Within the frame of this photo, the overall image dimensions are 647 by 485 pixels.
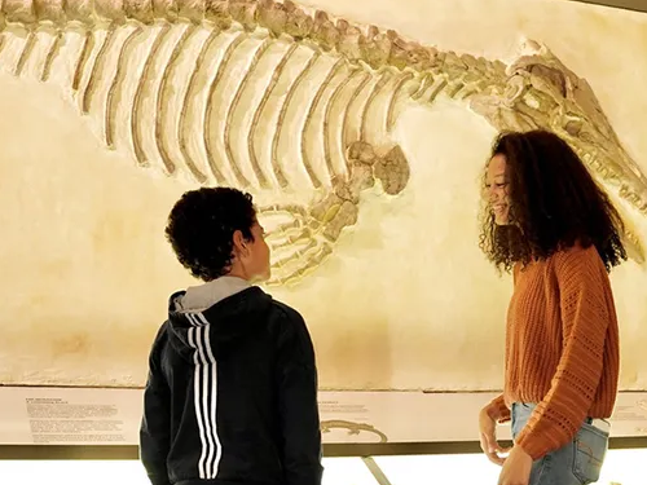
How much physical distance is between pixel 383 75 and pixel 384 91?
0.07 m

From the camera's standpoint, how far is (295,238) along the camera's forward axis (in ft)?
13.6

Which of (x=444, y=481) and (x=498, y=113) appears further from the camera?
(x=498, y=113)

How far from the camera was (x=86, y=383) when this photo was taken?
3.80 meters

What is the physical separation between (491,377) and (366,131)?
50.3 inches

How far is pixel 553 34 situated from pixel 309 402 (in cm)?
330

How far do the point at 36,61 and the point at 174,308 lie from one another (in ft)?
6.74

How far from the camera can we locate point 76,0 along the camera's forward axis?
411 centimetres

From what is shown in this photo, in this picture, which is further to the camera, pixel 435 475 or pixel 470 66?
pixel 470 66

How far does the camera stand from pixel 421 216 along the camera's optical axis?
4420 mm

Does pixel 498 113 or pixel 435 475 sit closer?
pixel 435 475

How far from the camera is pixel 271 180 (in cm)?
421

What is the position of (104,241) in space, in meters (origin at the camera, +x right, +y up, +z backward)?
(-0.90, 0.01, -3.96)

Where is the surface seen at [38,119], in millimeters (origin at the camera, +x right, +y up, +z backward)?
(-1175, 508, -3983)

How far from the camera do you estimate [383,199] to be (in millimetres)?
4386

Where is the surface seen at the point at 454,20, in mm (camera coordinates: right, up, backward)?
(664, 1123, -4764)

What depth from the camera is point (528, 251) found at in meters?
2.62

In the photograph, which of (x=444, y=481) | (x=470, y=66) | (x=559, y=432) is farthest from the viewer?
(x=470, y=66)

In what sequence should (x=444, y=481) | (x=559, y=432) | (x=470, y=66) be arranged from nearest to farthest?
(x=559, y=432) → (x=444, y=481) → (x=470, y=66)

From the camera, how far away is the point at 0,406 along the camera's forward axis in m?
3.55

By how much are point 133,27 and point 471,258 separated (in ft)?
6.08

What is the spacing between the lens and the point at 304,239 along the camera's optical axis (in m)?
4.18

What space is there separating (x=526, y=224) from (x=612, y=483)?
1812mm
